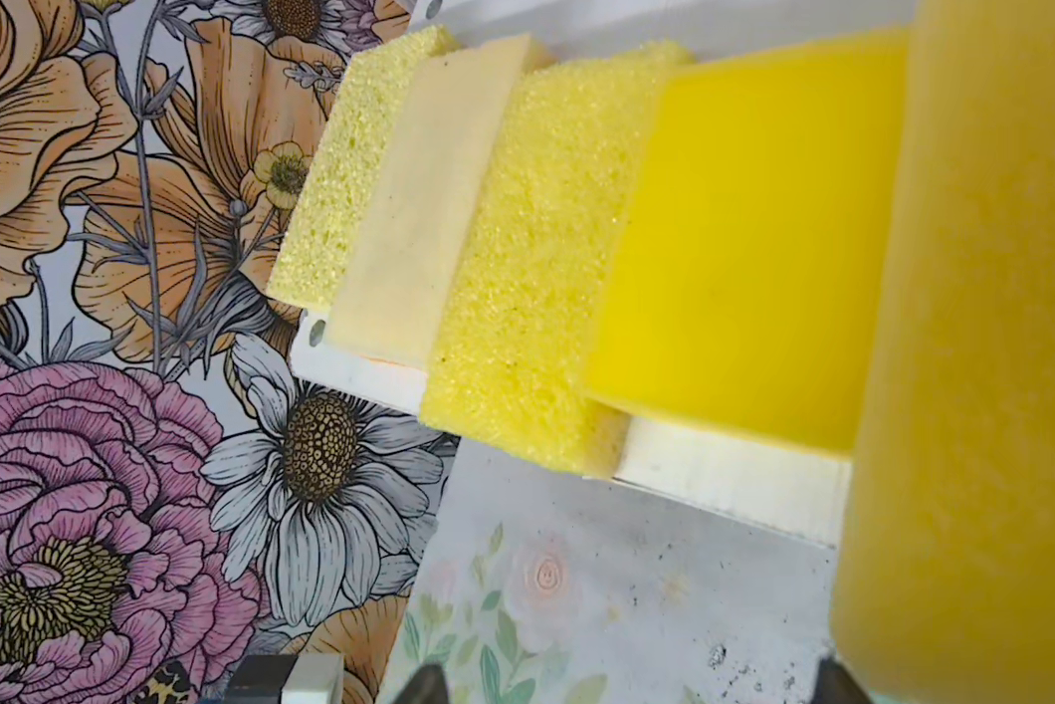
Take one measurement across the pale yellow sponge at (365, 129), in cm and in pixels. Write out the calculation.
Actual span ≈ 12.7 cm
Edges: (282, 301), (413, 32)
Span in the image = √((413 − 282)² + (301 − 32)²) = 299 px
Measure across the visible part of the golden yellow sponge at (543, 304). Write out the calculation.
Actual span ≈ 11.6 cm
Edges: (517, 454), (586, 60)
Span in the image = √((586 − 517)² + (454 − 60)²) = 400 px
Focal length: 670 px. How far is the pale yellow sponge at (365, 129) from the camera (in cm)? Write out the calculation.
Depth = focal length × actual span ÷ span in the image = 670 × 12.7 ÷ 299 = 28.5 cm
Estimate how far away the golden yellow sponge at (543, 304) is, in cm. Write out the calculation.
Depth = focal length × actual span ÷ span in the image = 670 × 11.6 ÷ 400 = 19.4 cm
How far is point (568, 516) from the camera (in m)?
0.629
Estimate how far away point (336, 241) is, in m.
0.285
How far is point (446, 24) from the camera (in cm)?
32.0
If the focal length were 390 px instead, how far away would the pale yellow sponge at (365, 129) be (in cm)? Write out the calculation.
Depth = focal length × actual span ÷ span in the image = 390 × 12.7 ÷ 299 = 16.6 cm
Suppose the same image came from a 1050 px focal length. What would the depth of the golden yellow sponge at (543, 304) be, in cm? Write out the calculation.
Depth = focal length × actual span ÷ span in the image = 1050 × 11.6 ÷ 400 = 30.4 cm
